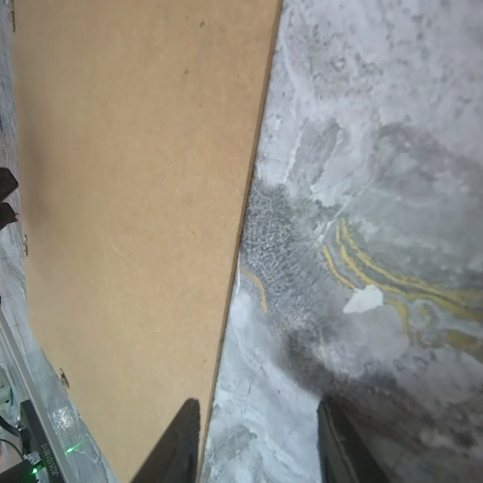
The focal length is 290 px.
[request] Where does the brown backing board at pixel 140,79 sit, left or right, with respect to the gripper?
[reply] Left.
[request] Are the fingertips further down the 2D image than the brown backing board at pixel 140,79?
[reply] Yes.
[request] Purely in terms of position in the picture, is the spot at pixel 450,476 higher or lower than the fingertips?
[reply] Lower.
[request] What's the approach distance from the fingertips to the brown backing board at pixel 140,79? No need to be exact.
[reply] 10 centimetres.
